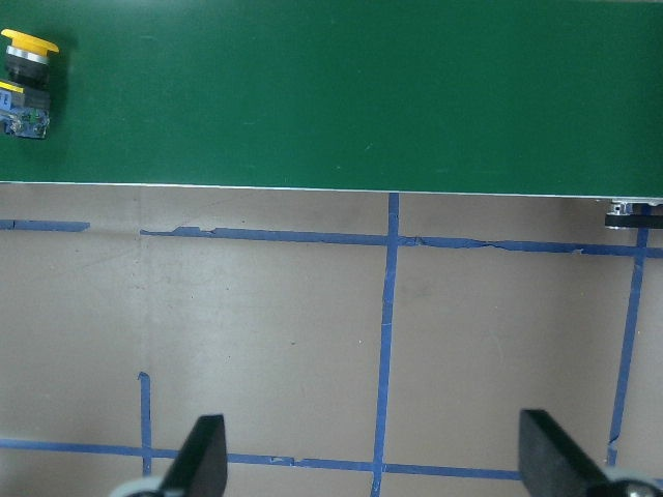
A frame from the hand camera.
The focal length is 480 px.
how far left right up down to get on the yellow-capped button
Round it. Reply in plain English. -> The lateral and vertical move bringing the gripper in line with the yellow-capped button is 25 centimeters to the left and 19 centimeters up.
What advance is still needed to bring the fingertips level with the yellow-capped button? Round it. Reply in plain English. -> Ignoring sideways offset, the yellow-capped button is ahead of the fingertips along the gripper's pointing direction by 22 centimeters.
